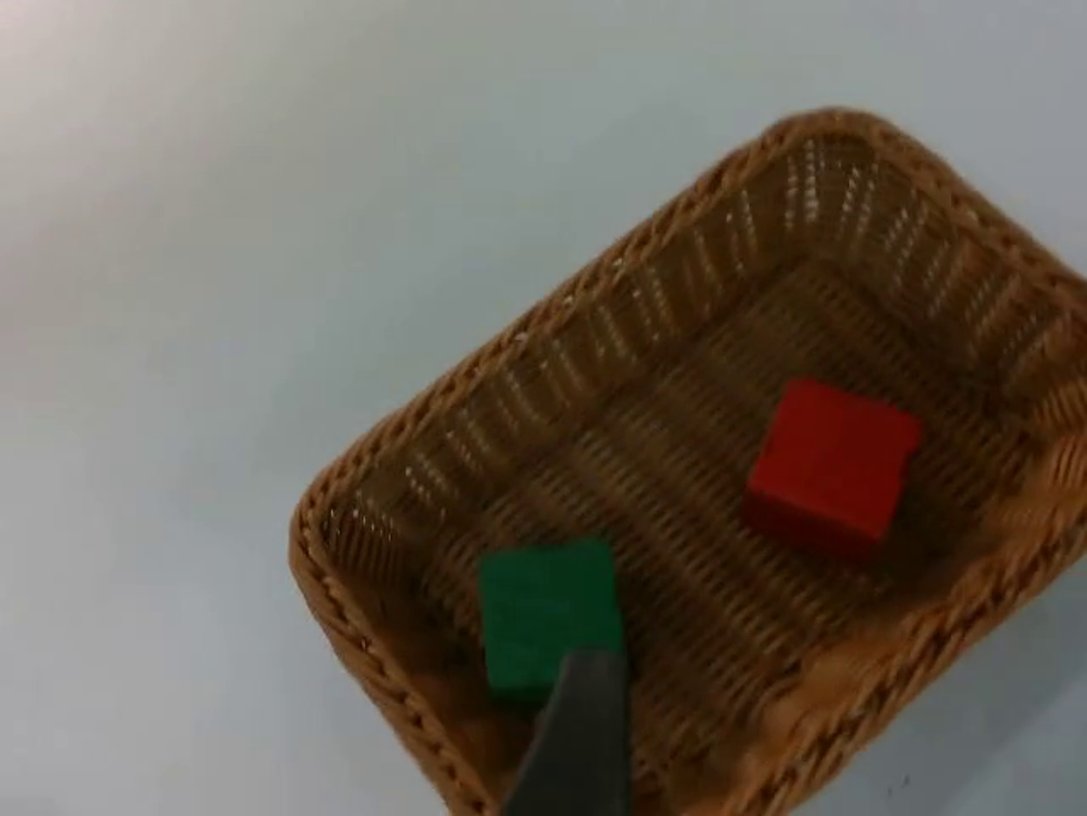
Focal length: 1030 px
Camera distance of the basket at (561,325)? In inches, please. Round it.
16
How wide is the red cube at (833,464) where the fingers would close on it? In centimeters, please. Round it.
5
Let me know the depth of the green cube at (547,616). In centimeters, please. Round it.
36
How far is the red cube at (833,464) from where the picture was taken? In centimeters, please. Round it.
37
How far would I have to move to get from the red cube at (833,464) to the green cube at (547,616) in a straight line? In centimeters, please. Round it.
11
